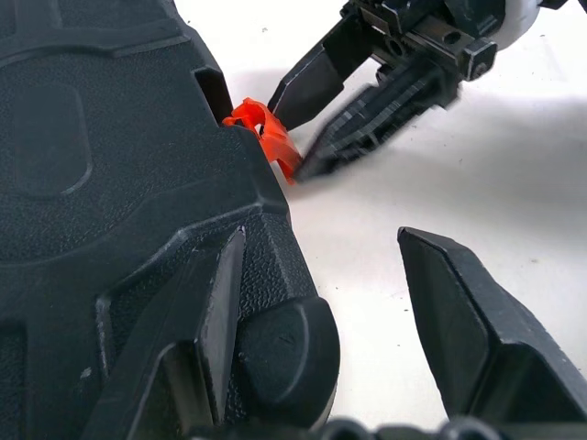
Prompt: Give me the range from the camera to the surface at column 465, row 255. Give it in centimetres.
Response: 7.8 centimetres

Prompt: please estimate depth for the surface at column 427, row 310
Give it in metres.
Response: 0.084 metres

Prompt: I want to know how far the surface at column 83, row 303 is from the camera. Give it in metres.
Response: 0.097 metres

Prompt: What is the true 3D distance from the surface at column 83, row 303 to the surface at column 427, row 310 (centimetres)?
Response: 9.0 centimetres

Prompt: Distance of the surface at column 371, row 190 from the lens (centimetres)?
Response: 20.1 centimetres

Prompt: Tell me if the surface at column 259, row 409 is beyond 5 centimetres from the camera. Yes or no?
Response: Yes

